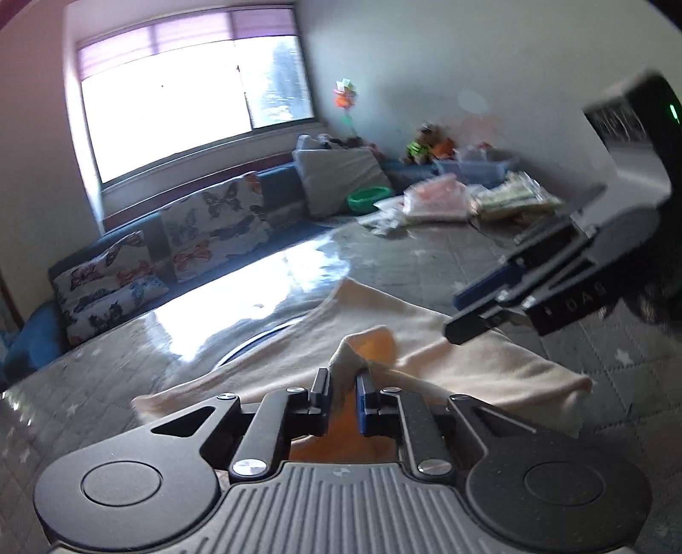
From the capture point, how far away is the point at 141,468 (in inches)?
2.00

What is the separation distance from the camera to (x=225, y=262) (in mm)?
1573

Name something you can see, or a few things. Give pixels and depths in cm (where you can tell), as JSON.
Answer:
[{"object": "cloth", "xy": [367, 341]}, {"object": "green bowl", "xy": [365, 198], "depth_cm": 176.1}, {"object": "grey quilted table", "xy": [426, 264], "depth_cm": 39.8}, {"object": "cream garment", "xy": [452, 367], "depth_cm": 22.3}]

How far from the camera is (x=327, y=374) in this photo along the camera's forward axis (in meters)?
0.131

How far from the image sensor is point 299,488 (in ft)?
0.174

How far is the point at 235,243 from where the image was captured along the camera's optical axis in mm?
1618

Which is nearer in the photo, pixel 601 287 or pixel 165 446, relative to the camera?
pixel 165 446

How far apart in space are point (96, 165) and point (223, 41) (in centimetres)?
151.5

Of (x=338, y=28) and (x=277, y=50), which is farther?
(x=277, y=50)

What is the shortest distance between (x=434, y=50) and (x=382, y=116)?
719 millimetres

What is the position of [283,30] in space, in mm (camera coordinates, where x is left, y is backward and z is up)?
(569, -2145, 2548)

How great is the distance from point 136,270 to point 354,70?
2.129 meters

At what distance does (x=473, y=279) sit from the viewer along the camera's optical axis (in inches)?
13.55

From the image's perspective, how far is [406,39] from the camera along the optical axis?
1.550 m

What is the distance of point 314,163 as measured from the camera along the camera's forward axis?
73.12 inches

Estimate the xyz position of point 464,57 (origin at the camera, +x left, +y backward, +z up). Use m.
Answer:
(-0.703, -1.338, 1.408)

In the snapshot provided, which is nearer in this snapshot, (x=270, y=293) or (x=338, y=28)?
(x=270, y=293)

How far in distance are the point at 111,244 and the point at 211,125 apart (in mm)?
1450
